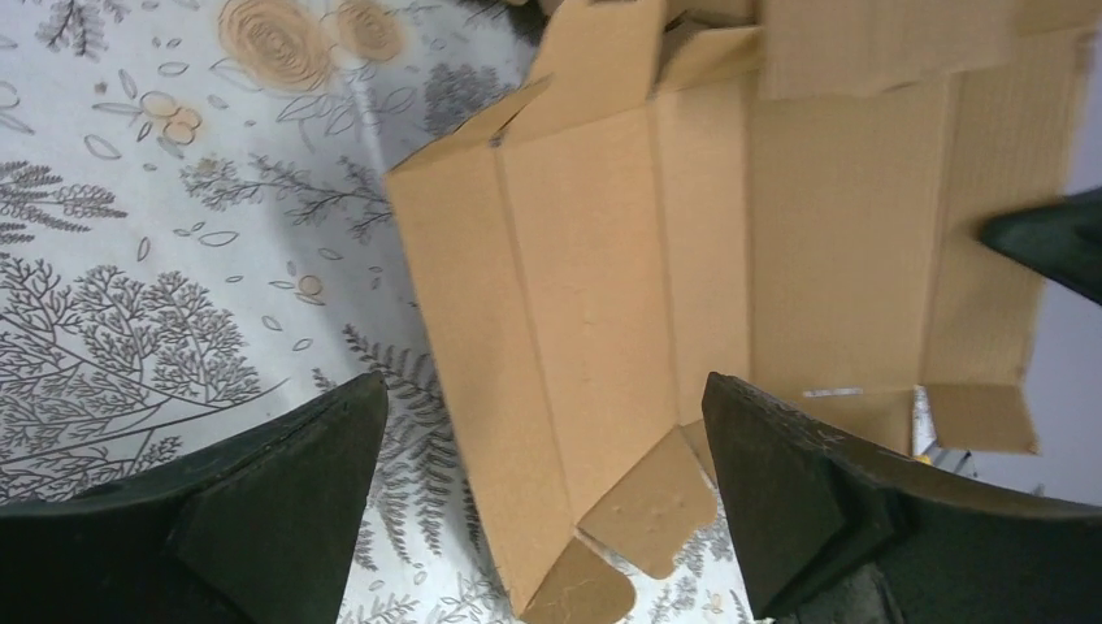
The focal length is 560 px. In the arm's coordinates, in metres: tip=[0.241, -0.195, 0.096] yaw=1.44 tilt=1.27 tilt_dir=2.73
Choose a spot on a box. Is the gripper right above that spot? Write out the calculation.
Box: at (698, 213)
Spot straight below the gripper: (455, 405)
Error right in the picture ≈ 0.120 m
Error up in the picture ≈ 0.102 m
Picture right, in the arm's axes = (cos(yaw), sin(yaw)) = (cos(1.44), sin(1.44)) = (0.130, 0.991)
Picture up, in the arm's axes = (-sin(yaw), cos(yaw)) = (-0.991, 0.130)
Move = error right * picture right + error up * picture up = 0.120 * (0.130, 0.991) + 0.102 * (-0.991, 0.130) = (-0.085, 0.132) m
Goal = tip + move = (0.241, -0.195) + (-0.085, 0.132) = (0.156, -0.063) m
Distance to move = sqrt((-0.085)^2 + 0.132^2) = 0.157 m
Lined up (within 0.02 m)? 0.157 >= 0.02, so no
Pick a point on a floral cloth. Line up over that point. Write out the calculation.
Floral cloth: at (212, 117)
Spot straight below the gripper: (455, 405)
Error right in the picture ≈ -0.078 m
Error up in the picture ≈ 0.093 m
Picture right, in the arm's axes = (cos(yaw), sin(yaw)) = (cos(1.44), sin(1.44)) = (0.130, 0.991)
Picture up, in the arm's axes = (-sin(yaw), cos(yaw)) = (-0.991, 0.130)
Move = error right * picture right + error up * picture up = -0.078 * (0.130, 0.991) + 0.093 * (-0.991, 0.130) = (-0.102, -0.065) m
Goal = tip + move = (0.241, -0.195) + (-0.102, -0.065) = (0.139, -0.260) m
Distance to move = sqrt((-0.102)^2 + (-0.065)^2) = 0.121 m
Lined up before the move (within 0.02 m)? 0.121 >= 0.02, so no
